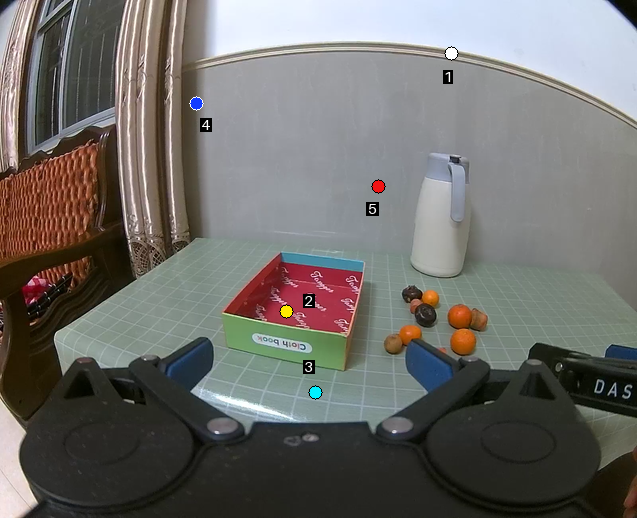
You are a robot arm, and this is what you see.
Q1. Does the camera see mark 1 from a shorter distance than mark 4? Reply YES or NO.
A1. YES

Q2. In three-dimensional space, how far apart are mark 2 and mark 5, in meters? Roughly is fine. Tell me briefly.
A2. Somewhere around 0.42 meters.

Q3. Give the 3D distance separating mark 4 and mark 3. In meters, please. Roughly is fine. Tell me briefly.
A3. Approximately 0.82 meters.

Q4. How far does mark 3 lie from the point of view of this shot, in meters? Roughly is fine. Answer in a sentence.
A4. It's 0.31 meters away.

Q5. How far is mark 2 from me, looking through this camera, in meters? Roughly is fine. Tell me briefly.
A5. 0.48 meters or so.

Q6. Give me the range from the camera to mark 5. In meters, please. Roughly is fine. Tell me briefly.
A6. 0.71 meters.

